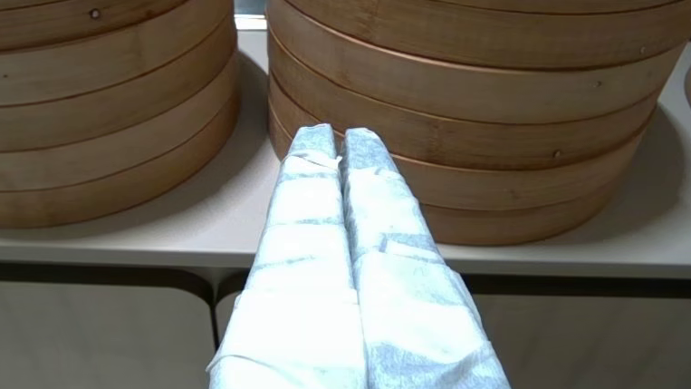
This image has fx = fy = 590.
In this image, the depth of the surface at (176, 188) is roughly 37.0 cm.
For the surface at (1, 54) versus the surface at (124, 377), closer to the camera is the surface at (1, 54).
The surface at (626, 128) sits 34.3 cm from the camera.
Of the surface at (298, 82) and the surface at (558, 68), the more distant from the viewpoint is the surface at (298, 82).
